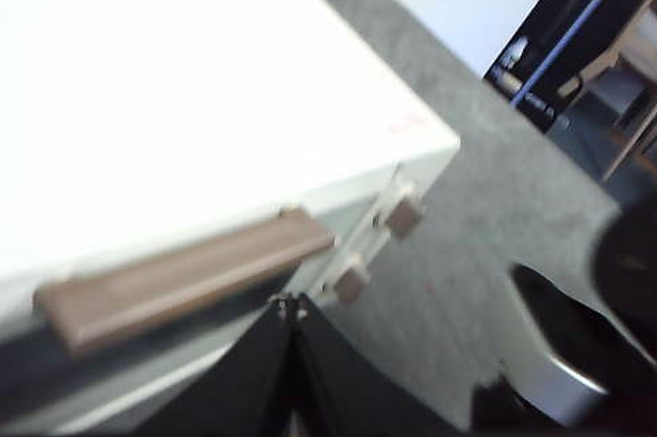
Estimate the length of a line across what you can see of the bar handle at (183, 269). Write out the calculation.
Actual size ≈ 2.6 cm
Edge pixels: (177, 249), (196, 308)
Apparent size = sqrt((196 - 177)^2 + (308 - 249)^2) = 62 px
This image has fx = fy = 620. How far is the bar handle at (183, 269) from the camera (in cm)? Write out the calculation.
Distance from the camera = focal length * actual size / apparent size = 620 * 2.6 / 62 = 26.0 cm
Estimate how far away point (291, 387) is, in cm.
11.4
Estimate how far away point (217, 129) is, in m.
0.307
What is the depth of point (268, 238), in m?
0.283
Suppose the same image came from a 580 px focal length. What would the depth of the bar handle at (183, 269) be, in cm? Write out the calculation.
Distance from the camera = focal length * actual size / apparent size = 580 * 2.6 / 62 = 24.3 cm
